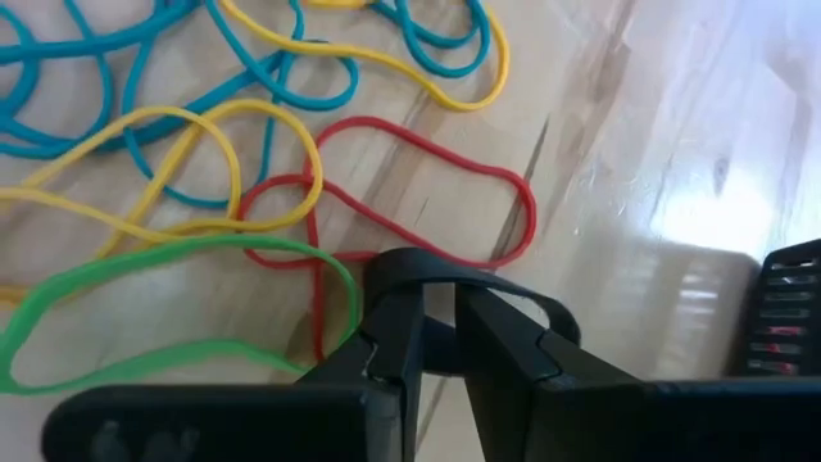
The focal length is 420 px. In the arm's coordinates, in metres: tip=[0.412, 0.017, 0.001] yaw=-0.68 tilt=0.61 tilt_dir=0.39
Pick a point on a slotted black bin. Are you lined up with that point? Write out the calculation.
Slotted black bin: pixel (776, 348)
Spot straight below the gripper: (435, 300)
Gap right in the picture ≈ 0.127 m
Gap up in the picture ≈ -0.017 m
Picture right, in the arm's axes = (cos(yaw), sin(yaw)) = (cos(-0.68), sin(-0.68)) = (0.778, -0.629)
Picture up, in the arm's axes = (-sin(yaw), cos(yaw)) = (0.629, 0.778)
Move = gap right * picture right + gap up * picture up = 0.127 * (0.778, -0.629) + (-0.017) * (0.629, 0.778) = (0.088, -0.093) m
Target = tip + move = (0.412, 0.017) + (0.088, -0.093) = (0.500, -0.076) m
Distance to move = sqrt(0.088^2 + (-0.093)^2) = 0.128 m
Lined up (within 0.02 m)? 0.128 >= 0.02, so no
